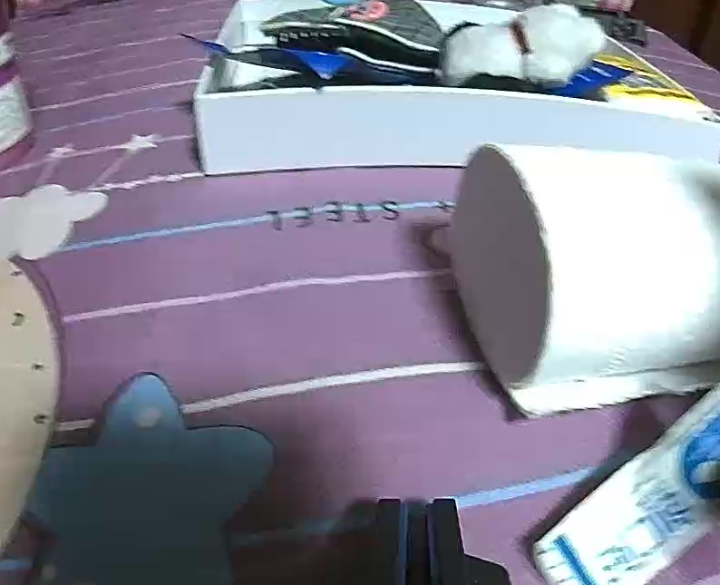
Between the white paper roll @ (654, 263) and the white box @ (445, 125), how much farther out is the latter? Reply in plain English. Roughly 11.2 centimeters farther from the camera.
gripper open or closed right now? looks closed, or nearly so
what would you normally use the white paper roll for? wiping or cleaning up
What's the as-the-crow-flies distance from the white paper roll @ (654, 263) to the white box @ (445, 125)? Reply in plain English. About 13.5 centimeters, straight-line.
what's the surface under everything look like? It's a purple surface with white and blue stripes and some printed star and cloud shapes.
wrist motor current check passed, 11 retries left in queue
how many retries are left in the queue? 11 retries
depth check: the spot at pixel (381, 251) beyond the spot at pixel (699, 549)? Yes.
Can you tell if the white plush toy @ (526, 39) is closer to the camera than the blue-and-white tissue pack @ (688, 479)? No.
